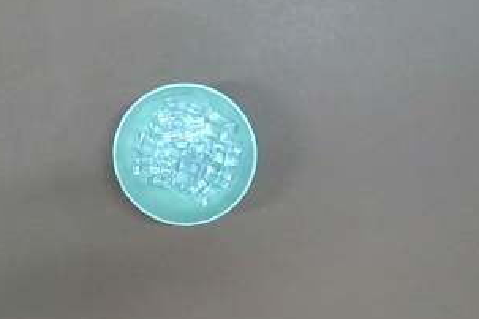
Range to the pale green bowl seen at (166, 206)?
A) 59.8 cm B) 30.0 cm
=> A
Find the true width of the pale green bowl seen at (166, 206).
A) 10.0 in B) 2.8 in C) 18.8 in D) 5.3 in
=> D
